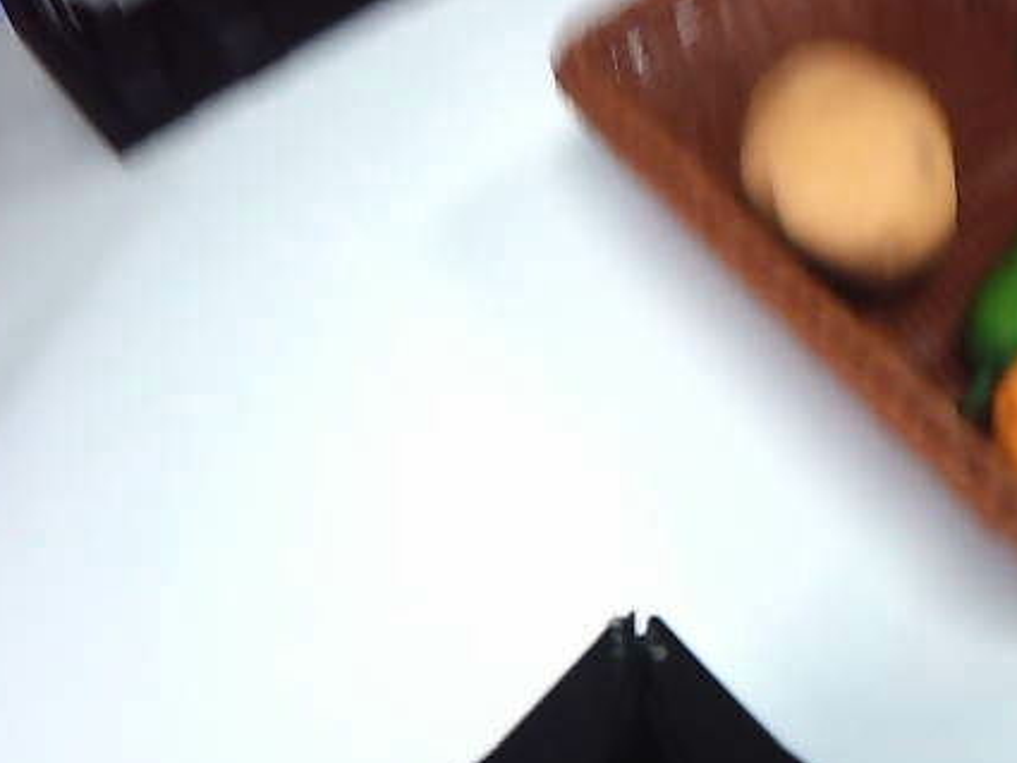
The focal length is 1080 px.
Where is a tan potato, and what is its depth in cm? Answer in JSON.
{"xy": [845, 135], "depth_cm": 32.3}
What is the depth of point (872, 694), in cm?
31.1
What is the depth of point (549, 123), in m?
0.478
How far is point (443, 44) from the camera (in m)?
0.526
